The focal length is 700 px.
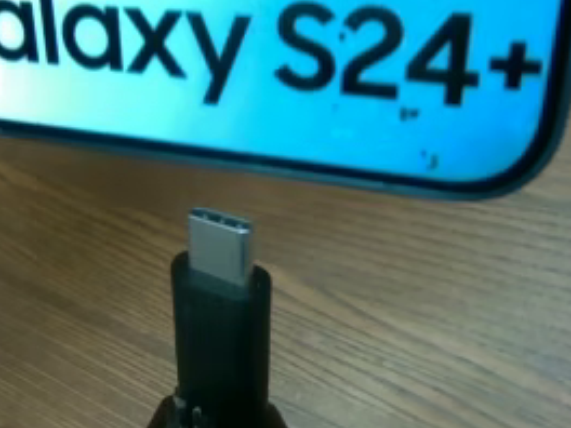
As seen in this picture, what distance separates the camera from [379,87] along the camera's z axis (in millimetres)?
67

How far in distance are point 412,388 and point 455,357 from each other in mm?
30

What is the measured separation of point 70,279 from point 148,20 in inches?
17.14

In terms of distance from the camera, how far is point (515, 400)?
1.328 ft

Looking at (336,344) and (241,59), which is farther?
(336,344)

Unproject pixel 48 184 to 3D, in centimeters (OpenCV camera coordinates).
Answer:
(-17.3, -2.1, 50.2)

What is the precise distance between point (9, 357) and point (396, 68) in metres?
0.47

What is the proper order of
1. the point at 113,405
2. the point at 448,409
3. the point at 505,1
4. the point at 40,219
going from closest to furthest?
the point at 505,1 < the point at 448,409 < the point at 113,405 < the point at 40,219

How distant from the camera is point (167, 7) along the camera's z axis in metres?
0.07

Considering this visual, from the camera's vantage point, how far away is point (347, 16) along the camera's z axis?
2.58 inches

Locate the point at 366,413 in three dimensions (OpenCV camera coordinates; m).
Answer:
(0.047, 0.116, 0.419)

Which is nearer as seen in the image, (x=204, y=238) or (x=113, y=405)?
(x=204, y=238)

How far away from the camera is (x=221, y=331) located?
0.08m

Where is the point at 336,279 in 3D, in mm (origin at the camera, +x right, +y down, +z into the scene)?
(31, 40, 442)

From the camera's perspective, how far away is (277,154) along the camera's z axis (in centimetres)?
7.3

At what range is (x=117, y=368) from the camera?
0.46 m

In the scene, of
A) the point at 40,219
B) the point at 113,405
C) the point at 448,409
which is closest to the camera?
the point at 448,409

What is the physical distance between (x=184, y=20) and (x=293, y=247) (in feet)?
1.26

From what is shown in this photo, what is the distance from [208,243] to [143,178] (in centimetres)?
41.5

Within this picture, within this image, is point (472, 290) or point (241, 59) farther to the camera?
point (472, 290)

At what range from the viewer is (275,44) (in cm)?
6.8

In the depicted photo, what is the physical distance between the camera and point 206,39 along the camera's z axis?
0.230 ft
